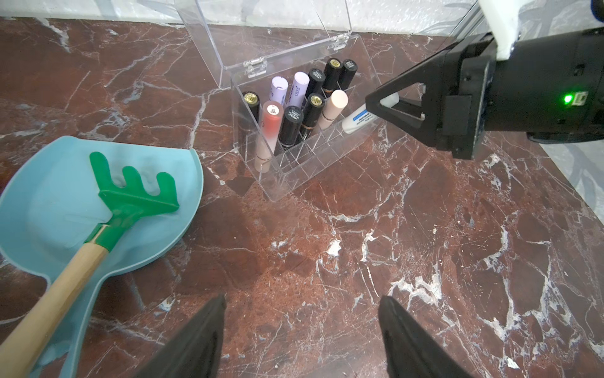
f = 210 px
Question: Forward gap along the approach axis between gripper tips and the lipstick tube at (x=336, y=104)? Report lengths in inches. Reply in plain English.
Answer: The axial distance from the jaws to the lipstick tube at (x=336, y=104) is 6.8 in.

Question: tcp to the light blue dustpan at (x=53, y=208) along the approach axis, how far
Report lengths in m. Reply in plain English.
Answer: The remaining forward travel before the fingers are even with the light blue dustpan at (x=53, y=208) is 0.101 m.

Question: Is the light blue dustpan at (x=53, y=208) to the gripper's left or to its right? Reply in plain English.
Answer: In the photo, the light blue dustpan at (x=53, y=208) is found to the left of the gripper.

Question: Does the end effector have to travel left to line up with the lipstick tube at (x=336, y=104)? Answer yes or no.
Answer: No

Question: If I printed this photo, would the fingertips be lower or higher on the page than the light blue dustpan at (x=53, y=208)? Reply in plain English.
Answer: In the photo, the fingertips appear lower than the light blue dustpan at (x=53, y=208).

